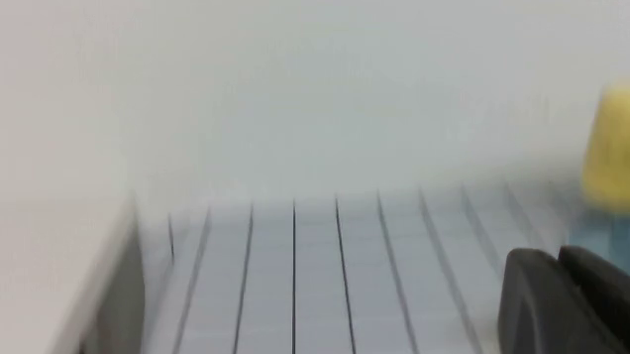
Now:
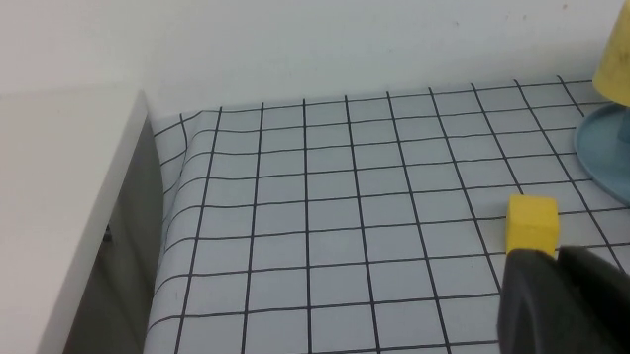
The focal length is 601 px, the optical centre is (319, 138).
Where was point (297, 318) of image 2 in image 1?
out of view
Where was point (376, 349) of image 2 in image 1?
out of view
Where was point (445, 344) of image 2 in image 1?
out of view
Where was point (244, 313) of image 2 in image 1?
out of view
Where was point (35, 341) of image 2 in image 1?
out of view
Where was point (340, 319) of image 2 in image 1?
out of view
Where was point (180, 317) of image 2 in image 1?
out of view
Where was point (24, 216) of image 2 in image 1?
out of view
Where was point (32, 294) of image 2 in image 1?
out of view
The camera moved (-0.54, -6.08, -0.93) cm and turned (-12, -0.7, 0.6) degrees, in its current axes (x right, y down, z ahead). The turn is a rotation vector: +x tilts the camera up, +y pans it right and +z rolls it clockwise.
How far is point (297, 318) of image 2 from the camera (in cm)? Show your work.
Same point in image 1: out of view, so can't triangulate
Depth by eye ≈ 47.0 cm
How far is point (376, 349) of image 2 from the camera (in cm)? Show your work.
Same point in image 1: out of view, so can't triangulate
Depth by eye ≈ 44.3 cm
